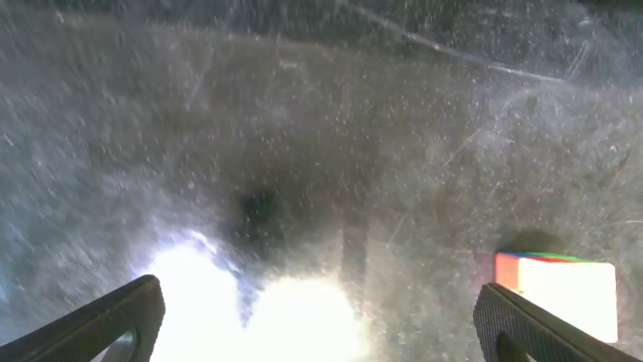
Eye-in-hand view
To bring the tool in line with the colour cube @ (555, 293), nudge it right.
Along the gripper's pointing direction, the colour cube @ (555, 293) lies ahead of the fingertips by 8.1 centimetres.
